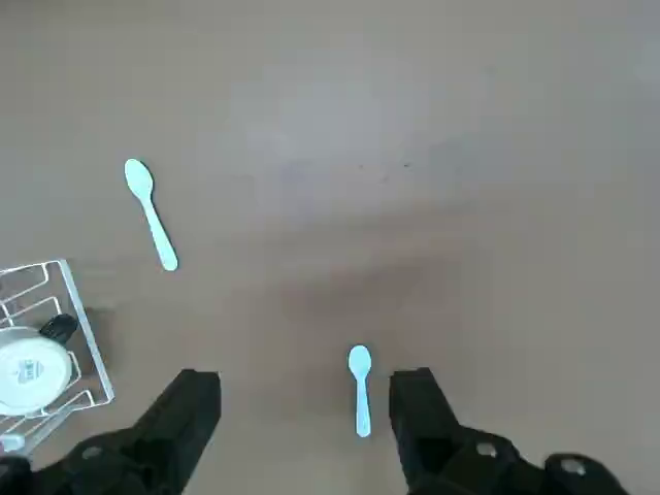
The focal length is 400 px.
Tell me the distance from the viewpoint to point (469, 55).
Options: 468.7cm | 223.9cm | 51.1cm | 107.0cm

51.1cm

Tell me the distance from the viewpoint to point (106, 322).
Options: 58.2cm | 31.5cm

58.2cm

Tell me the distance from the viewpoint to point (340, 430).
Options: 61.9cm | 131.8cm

61.9cm

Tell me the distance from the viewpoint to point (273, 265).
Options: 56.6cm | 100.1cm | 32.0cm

56.6cm

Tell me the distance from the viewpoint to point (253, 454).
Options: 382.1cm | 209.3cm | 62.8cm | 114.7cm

62.8cm

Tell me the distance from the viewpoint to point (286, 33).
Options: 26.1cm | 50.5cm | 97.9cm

50.5cm

